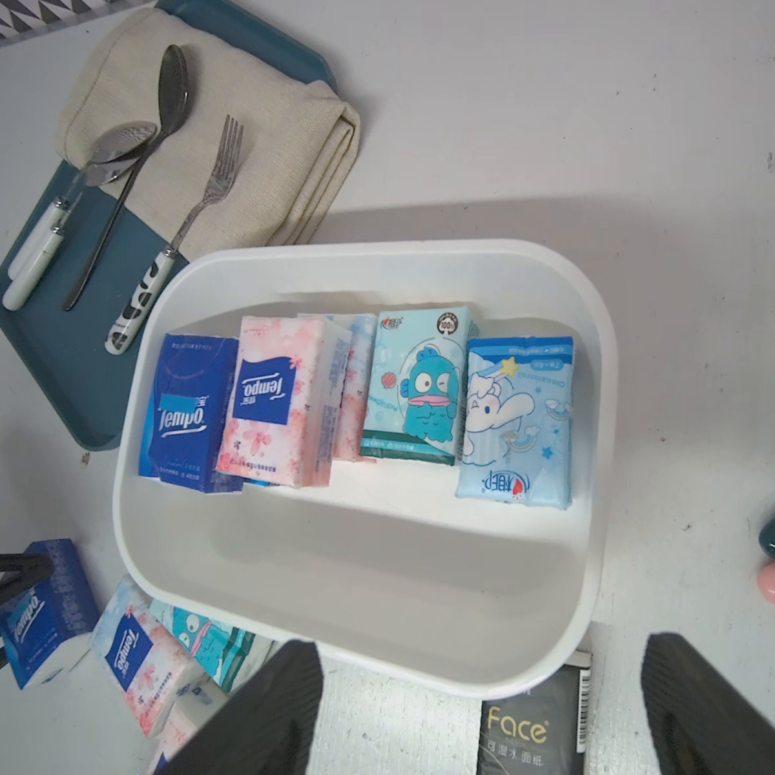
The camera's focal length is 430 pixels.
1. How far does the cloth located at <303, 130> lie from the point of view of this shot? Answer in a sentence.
That's 26.9 centimetres.
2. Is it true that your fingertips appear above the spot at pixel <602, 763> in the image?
Yes.
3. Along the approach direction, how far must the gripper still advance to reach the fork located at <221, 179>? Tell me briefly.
Looks like 26.1 centimetres.
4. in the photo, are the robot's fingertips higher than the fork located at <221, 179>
No.
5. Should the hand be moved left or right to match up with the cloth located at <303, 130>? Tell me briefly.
Left!
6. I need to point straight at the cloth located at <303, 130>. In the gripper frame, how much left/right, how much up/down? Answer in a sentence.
Go 9.4 centimetres left and 10.8 centimetres up.
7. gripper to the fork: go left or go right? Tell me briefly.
Left, no doubt.
